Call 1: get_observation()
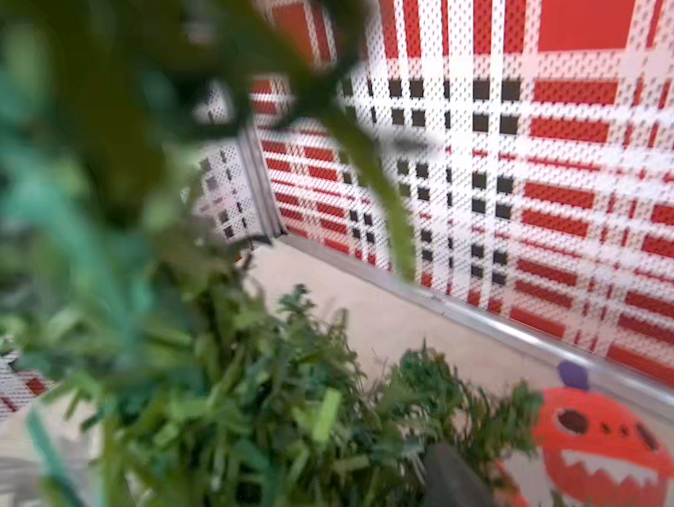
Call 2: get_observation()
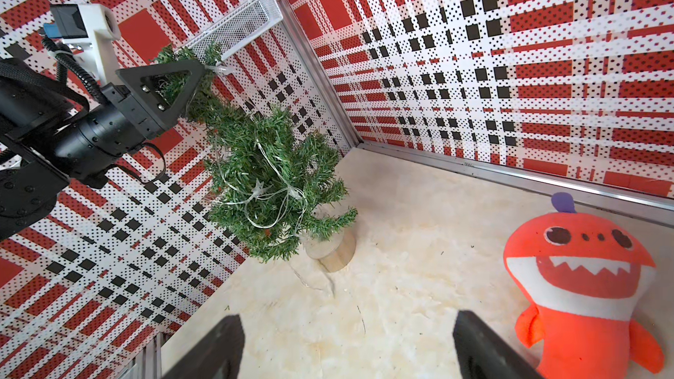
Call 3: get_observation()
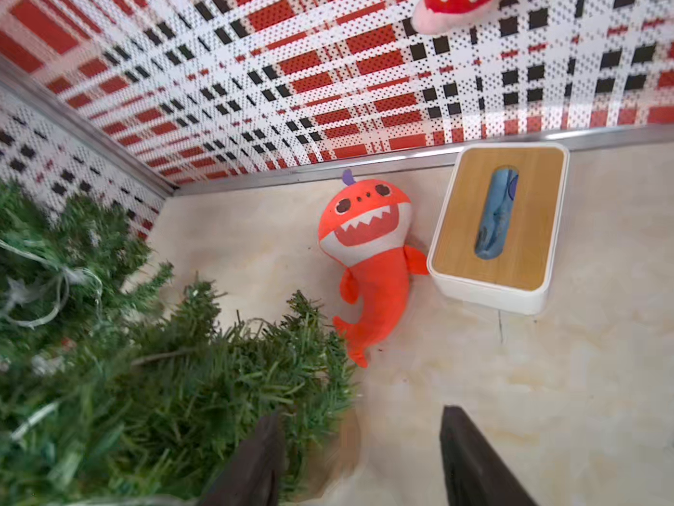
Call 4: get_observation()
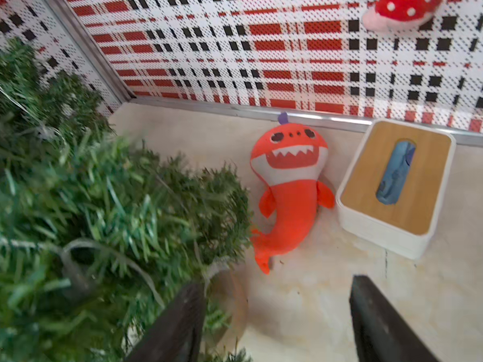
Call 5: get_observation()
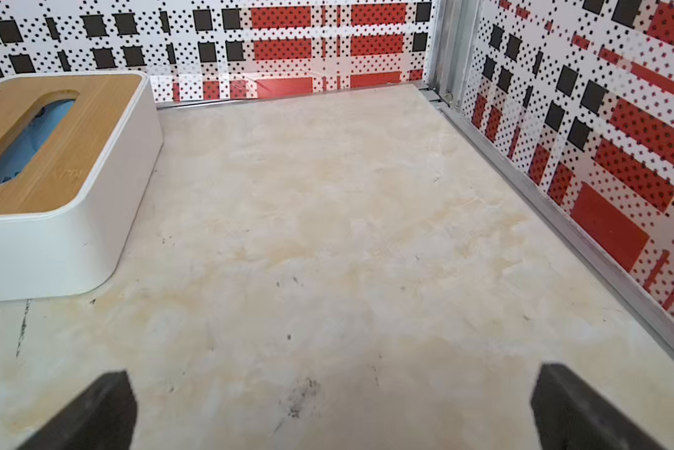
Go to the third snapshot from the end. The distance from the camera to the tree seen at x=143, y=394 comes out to 17 cm.
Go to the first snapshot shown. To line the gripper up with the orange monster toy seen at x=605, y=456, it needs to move 21 cm right.
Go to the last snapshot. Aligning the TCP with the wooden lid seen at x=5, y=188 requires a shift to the left.
